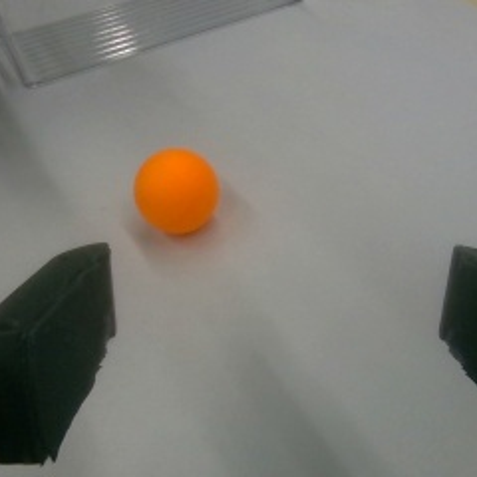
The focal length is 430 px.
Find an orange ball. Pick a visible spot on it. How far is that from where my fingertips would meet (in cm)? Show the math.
Where the fingertips would meet: pixel (271, 263), depth ≈ 11.2 cm
Orange ball: pixel (175, 185), depth ≈ 19.3 cm
Ahead = object depth − fingertip depth = 19.3 − 11.2 = 8.1 cm
Right of the fingertips ≈ -3.6 cm
Down from the fingertips ≈ -3.0 cm
Straight-line distance = √(ahead² + right² + down²) = √(8.1² + (-3.6)² + (-3.0)²) = 9.4 cm
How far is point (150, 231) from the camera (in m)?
0.22
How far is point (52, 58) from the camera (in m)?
0.33
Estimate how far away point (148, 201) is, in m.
0.20
